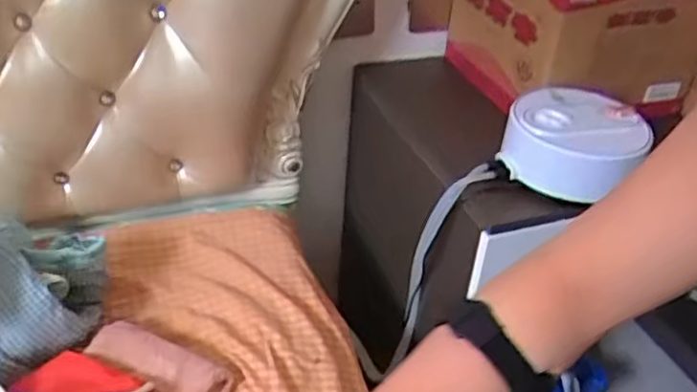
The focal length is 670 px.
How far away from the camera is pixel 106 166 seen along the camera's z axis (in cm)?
106.6

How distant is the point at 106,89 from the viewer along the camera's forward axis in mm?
1045

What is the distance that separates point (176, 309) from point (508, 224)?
51.4cm

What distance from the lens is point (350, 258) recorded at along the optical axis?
1479 mm

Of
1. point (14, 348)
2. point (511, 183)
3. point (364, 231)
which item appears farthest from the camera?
point (364, 231)

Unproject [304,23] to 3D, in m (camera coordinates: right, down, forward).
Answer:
(-0.076, -0.302, 1.174)

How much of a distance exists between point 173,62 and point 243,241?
31.6 centimetres

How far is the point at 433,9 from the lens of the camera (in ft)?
4.57

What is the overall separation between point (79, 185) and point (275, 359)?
1.404 ft

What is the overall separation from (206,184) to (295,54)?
0.28 meters

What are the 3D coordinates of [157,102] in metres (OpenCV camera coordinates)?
(-0.310, -0.151, 1.091)

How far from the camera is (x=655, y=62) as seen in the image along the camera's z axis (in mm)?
1191

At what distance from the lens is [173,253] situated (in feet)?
3.64

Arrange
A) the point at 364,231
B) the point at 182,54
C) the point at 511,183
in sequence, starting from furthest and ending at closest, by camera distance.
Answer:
the point at 364,231, the point at 182,54, the point at 511,183

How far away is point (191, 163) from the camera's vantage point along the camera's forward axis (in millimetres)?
1142

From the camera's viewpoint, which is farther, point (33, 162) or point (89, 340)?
point (33, 162)

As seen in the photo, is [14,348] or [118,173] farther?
[118,173]

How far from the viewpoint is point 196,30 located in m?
1.08

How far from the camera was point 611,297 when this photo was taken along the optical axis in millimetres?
406

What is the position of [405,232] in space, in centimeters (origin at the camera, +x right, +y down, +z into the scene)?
(12.5, 8.1, 147.3)

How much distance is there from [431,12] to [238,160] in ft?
1.72

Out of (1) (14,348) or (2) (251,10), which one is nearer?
(1) (14,348)

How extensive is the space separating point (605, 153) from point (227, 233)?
0.62 m
